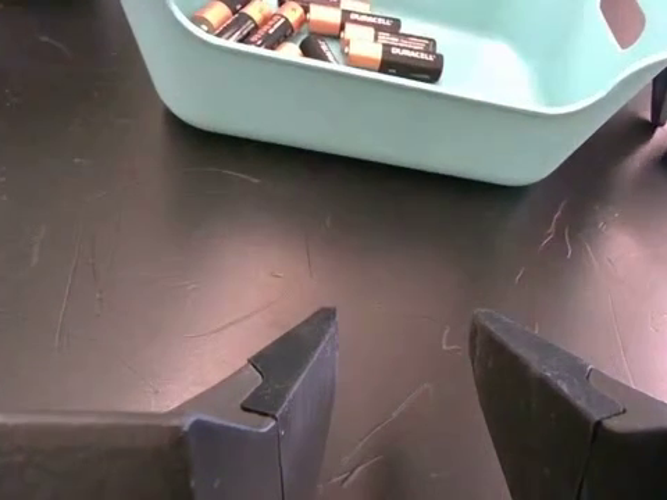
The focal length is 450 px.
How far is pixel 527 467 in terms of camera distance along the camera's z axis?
0.07 m

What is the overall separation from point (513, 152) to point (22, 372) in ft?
0.66

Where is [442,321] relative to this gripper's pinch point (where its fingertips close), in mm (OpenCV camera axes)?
(26, 8, 68)

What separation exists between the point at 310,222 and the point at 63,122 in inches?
4.93

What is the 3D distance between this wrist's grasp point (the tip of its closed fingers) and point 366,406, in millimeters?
59

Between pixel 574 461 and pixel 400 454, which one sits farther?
pixel 400 454

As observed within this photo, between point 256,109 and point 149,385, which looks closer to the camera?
point 149,385

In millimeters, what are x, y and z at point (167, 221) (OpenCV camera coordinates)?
(-69, -12, 193)

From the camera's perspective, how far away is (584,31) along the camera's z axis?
22.2 cm

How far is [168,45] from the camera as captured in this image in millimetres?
180

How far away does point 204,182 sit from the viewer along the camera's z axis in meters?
0.21

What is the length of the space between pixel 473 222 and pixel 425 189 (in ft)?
0.09

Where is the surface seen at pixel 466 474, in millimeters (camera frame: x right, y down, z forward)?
(44, 75, 146)

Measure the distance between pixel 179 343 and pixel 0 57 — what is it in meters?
0.18

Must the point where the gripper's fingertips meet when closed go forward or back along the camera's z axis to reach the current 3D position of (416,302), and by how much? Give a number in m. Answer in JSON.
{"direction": "forward", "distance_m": 0.072}

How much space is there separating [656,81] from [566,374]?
0.862 feet

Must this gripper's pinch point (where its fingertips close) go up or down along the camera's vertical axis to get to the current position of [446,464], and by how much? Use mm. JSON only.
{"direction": "down", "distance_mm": 51}

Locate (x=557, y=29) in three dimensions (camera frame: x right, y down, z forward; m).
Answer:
(0.124, -0.122, 0.241)

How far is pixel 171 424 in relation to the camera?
0.04 m

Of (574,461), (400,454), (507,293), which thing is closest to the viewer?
(574,461)

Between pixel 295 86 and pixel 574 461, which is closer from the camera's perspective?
pixel 574 461

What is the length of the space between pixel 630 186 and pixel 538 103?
0.07m

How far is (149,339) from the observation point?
164 millimetres

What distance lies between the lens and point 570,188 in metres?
0.22

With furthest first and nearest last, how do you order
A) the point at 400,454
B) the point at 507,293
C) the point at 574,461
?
the point at 507,293
the point at 400,454
the point at 574,461

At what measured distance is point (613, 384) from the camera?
6.6 cm

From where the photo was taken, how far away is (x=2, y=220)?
7.30 inches
